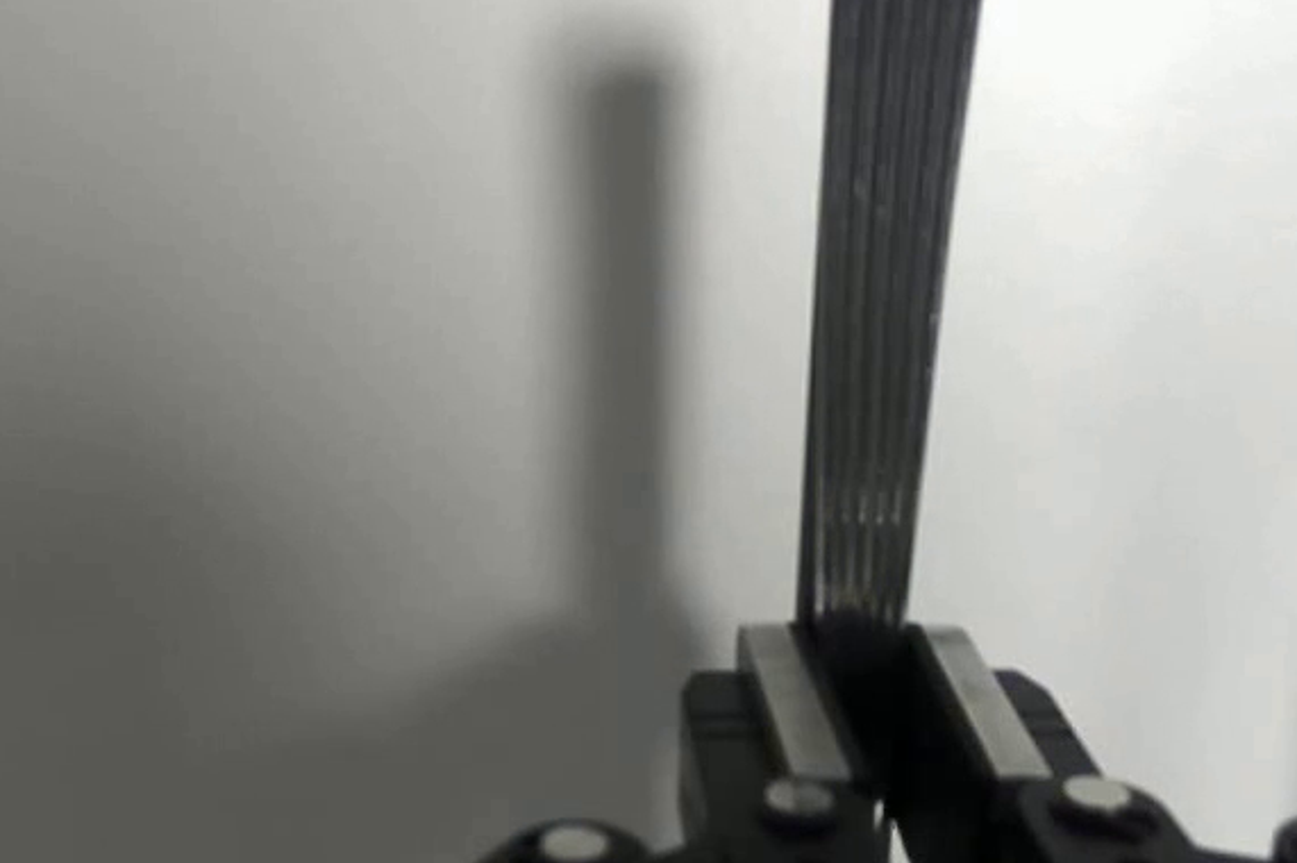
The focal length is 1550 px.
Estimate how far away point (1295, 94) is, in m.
0.192
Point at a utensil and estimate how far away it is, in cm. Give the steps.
Pixel: (891, 244)
Opposite edges: (817, 257), (946, 267)
Apparent span = √((946 - 817)² + (267 - 257)²) = 129 px
True span ≈ 1.2 cm
Distance from the camera = focal length × true span / apparent span = 1550 × 1.2 / 129 = 14.4 cm
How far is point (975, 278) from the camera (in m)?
0.196
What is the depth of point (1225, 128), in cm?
19.2
